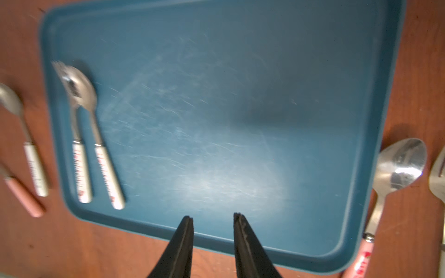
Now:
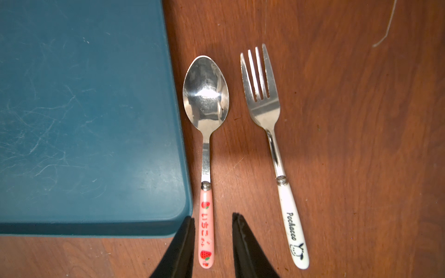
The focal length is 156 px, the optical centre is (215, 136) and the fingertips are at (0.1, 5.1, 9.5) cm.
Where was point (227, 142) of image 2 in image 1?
[396, 204]
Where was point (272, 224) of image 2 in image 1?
out of view
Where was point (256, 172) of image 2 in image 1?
[419, 234]
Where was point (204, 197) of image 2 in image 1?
[366, 247]
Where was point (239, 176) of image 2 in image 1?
[399, 234]
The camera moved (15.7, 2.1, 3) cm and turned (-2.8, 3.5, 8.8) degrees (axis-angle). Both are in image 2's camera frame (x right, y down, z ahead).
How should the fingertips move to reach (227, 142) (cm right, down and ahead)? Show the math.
In image 1: (396, 204)
Lens distortion: small
Without the rotation = (396, 204) rotated by (2.8, -3.5, -8.8) degrees = (380, 166)
Shift in x = 380 - 227 = 153 px
Pixels from centre = 380 - 215 = 165 px
Depth = (focal length × move right - pixels from centre × move ahead) / shift = (156 × 15.7 - 165 × 3) / 153 = (2449.2 - 495) / 153 = 1954.2 / 153 = 12.8 cm
Right of the camera = (x - centre x) × depth / focal length = (227 - 215) × 12.8 / 156 = 1.0 cm
Down from the camera = (y - centre y) × depth / focal length = (142 - 136) × 12.8 / 156 = 0.5 cm
Offset = (right, down, depth) - fingertips = (1.0, 0.5, 12.8) - (0.1, 5.1, 9.5) = (0.9, -4.6, 3.3) cm
Between the fingers? no
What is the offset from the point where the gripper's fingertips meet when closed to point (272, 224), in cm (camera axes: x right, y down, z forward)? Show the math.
In image 1: out of view, so can't triangulate
Estimated depth ≈ 14.0 cm
Right of the camera ≈ 5.2 cm
Down from the camera ≈ 7.3 cm
Offset = (right, down, depth) - fingertips = (5.2, 7.3, 14.0) - (0.1, 5.1, 9.5) = (5.1, 2.2, 4.5) cm
Between the fingers? no
